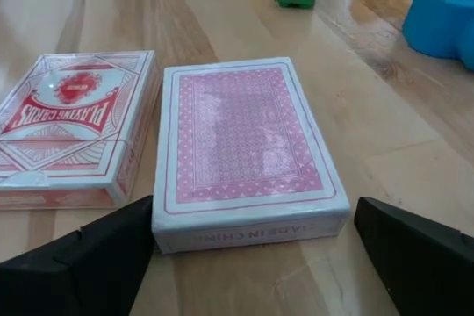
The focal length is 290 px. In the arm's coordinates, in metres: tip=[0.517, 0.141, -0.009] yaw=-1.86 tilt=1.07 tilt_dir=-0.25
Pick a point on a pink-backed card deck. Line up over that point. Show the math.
Pink-backed card deck: pixel (247, 150)
Spot straight below the gripper: (260, 207)
Error right in the image ≈ -0.005 m
Error up in the image ≈ 0.015 m
Image right, in the arm's axes = (cos(yaw), sin(yaw)) = (cos(-1.86), sin(-1.86)) = (-0.285, -0.958)
Image up, in the arm's axes = (-sin(yaw), cos(yaw)) = (0.958, -0.285)
Move = error right × image right + error up × image up = -0.005 × (-0.285, -0.958) + 0.015 × (0.958, -0.285) = (0.016, 0.001) m
Target = tip + move = (0.517, 0.141) + (0.016, 0.001) = (0.533, 0.142) m
Distance to move = √(0.016² + 0.001²) = 0.016 m
Lined up to begin with (within 0.02 m)? 0.016 < 0.02, so yes
